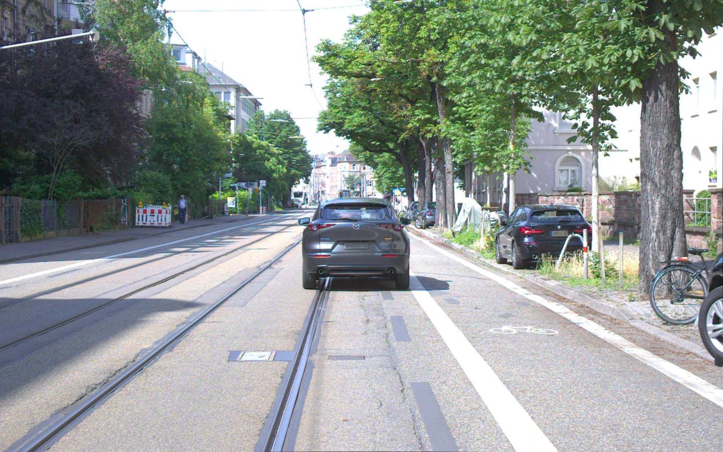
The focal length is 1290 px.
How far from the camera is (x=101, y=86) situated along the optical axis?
52.3 metres

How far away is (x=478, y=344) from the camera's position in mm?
13292

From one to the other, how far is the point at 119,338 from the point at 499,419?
5.95 m

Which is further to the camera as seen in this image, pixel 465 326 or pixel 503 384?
pixel 465 326

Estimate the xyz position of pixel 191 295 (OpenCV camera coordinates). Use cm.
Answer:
(-258, 112, 1978)

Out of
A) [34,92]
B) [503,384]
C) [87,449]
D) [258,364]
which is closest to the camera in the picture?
[87,449]

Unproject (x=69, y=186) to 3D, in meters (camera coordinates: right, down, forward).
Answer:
(-11.31, -1.37, 50.45)

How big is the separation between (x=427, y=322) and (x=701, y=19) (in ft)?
18.1

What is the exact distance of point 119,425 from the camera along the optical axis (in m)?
8.57

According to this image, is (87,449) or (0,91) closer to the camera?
(87,449)

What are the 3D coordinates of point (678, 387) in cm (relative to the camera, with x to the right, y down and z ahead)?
(260, 135, 1051)

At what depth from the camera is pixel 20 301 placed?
1884 cm

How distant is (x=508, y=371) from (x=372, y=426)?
10.3 feet

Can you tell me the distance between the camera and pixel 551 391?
10319 mm

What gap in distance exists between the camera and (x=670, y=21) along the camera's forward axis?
17078 millimetres

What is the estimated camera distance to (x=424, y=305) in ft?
58.5

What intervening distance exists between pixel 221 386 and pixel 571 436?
3.09m

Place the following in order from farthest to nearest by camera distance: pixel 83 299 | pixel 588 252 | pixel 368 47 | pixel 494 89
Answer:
pixel 368 47 → pixel 494 89 → pixel 588 252 → pixel 83 299

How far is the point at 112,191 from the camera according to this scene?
67.1m

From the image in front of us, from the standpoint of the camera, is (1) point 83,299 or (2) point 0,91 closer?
(1) point 83,299

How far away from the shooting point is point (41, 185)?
167 ft

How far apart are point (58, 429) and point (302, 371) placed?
309cm

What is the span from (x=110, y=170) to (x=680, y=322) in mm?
42059
